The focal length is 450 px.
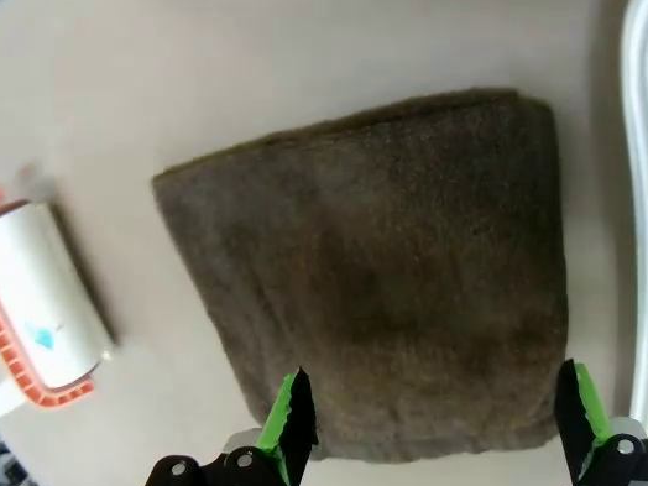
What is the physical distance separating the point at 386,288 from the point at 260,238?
0.184ft

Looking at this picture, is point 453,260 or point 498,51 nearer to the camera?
point 498,51

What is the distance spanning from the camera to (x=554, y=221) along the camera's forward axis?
0.146 meters

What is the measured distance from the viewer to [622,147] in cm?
13.3

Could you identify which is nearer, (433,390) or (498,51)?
(498,51)

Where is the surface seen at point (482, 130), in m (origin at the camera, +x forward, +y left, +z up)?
(0.140, -0.052, 0.037)

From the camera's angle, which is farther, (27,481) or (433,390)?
(27,481)

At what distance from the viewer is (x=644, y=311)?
0.127m

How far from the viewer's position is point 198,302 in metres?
0.230

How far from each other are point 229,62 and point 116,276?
144 mm

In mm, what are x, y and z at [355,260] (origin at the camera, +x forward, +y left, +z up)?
(176, -12, -7)

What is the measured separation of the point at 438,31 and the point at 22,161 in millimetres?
252

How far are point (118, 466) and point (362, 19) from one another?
0.421 m

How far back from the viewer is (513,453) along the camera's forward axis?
0.663 ft

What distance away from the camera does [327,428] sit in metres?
0.212

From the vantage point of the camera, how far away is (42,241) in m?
0.223

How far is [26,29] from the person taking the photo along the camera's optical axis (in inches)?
7.91
